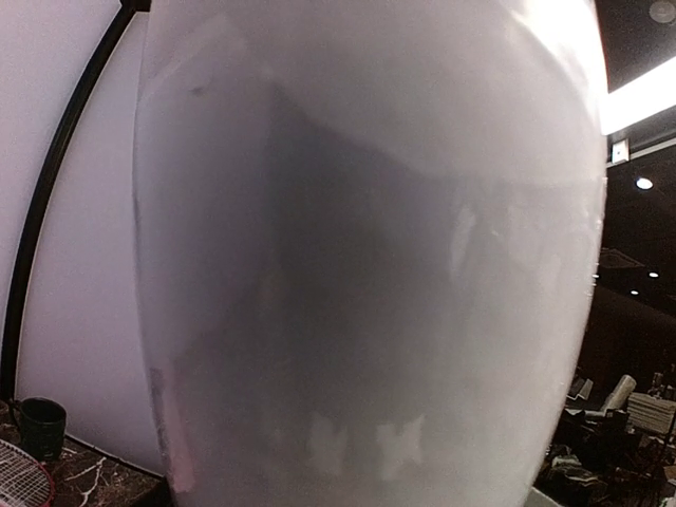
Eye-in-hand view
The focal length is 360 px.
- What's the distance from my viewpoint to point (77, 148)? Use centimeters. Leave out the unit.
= 64.0
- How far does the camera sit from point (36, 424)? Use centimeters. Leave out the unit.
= 41.8
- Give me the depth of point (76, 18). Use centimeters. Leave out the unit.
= 51.1
